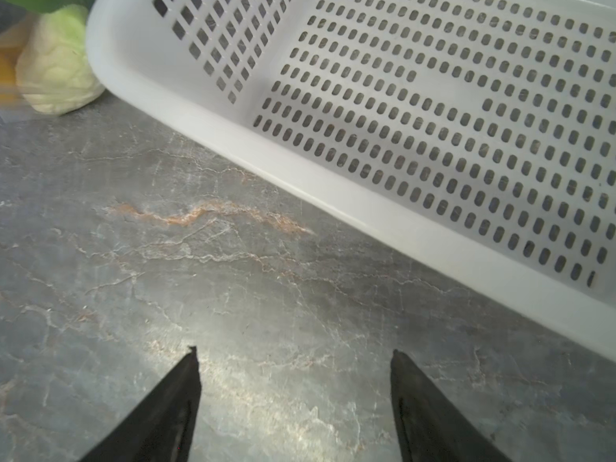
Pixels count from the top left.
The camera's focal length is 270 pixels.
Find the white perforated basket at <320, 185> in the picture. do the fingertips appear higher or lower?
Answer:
lower
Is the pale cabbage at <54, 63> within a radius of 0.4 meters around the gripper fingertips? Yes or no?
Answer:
yes
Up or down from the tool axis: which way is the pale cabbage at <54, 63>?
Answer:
up
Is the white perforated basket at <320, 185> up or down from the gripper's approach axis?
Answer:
up
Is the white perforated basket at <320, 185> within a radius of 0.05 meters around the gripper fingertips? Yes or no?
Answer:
no
